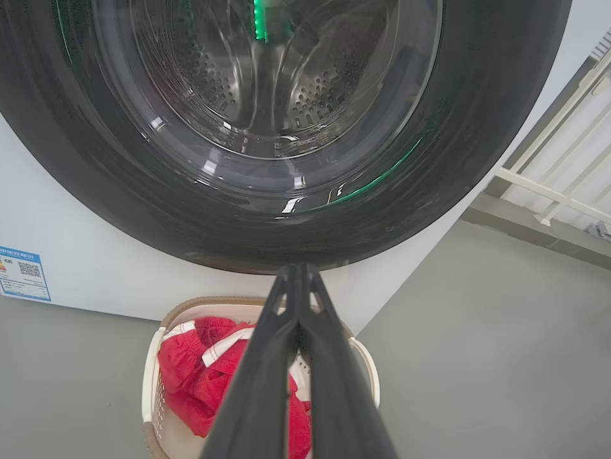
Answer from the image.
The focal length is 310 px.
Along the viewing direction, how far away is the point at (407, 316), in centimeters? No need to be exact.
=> I'd say 78cm.
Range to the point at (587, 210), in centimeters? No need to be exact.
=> Roughly 158cm.
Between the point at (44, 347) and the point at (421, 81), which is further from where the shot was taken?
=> It's the point at (44, 347).
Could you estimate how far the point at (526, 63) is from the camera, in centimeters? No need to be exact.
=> Depth: 26cm.
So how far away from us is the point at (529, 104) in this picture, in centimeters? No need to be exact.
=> Its depth is about 28cm.
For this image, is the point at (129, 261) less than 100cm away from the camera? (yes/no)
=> Yes
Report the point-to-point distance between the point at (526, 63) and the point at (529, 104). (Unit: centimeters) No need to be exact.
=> ~4cm
